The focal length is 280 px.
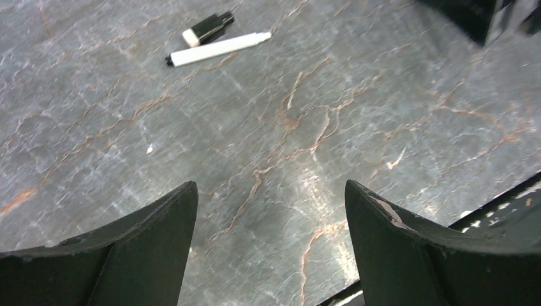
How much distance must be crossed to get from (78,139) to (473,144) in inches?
12.54

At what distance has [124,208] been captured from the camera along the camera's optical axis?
7.59 inches

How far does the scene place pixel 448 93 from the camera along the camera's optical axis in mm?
244

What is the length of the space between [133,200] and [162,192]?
0.02m

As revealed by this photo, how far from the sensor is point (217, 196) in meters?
0.20

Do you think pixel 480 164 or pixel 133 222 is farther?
pixel 480 164

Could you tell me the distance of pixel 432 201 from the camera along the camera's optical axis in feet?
0.76

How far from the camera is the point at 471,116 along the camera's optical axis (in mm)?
246

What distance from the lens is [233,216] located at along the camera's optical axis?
0.20 metres

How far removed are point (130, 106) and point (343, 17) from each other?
18.6 cm

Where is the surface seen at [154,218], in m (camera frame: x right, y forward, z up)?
(-0.042, 0.095, -0.022)

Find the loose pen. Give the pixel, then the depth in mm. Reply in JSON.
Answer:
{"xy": [218, 50], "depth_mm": 209}

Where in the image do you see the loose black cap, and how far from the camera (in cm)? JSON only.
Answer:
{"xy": [208, 29], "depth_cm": 20.3}

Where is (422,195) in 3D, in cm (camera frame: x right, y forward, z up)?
(12.4, 23.1, -3.5)

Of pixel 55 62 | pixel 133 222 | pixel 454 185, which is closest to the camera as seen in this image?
pixel 133 222

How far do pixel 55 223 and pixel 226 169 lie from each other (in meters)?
0.12

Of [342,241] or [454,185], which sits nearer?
[342,241]

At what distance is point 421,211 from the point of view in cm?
23.0

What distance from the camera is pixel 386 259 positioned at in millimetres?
94
